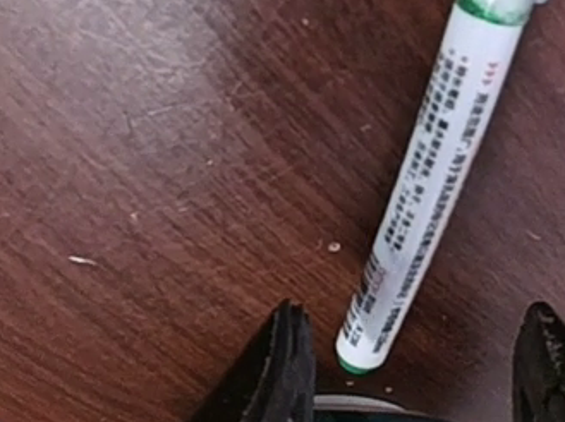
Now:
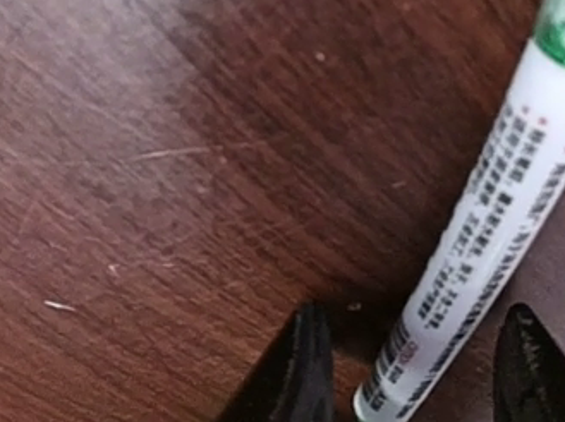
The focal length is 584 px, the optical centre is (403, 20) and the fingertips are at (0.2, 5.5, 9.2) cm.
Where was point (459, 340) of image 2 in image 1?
[420, 263]
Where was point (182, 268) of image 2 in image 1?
[193, 212]
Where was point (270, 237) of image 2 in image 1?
[266, 178]
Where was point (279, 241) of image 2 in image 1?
[272, 181]
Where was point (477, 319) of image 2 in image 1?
[433, 241]
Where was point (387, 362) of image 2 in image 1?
[362, 293]
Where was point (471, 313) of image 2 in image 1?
[426, 233]
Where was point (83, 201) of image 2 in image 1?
[116, 151]
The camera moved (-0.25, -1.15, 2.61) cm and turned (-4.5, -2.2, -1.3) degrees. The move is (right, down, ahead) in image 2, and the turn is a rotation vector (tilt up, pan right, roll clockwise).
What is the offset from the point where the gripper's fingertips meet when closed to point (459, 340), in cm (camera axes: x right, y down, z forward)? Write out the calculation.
In image 1: (420, 263)
Lens distortion: too large to triangulate
Depth ≈ 8.2 cm
Right of the camera ≈ 0.9 cm
Down from the camera ≈ 5.0 cm
Offset = (right, down, depth) - fingertips = (0.9, 5.0, 8.2) - (0.2, 5.5, 9.2) = (0.7, -0.5, -1.0) cm
If I closed now, would that point be between the fingertips? yes
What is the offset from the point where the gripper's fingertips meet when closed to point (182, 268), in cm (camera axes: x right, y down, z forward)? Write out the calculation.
In image 1: (193, 212)
Lens distortion: too large to triangulate
Depth ≈ 8.3 cm
Right of the camera ≈ -3.5 cm
Down from the camera ≈ 4.0 cm
Offset = (right, down, depth) - fingertips = (-3.5, 4.0, 8.3) - (0.2, 5.5, 9.2) = (-3.7, -1.5, -0.9) cm
If I closed now, would that point be between the fingertips? no
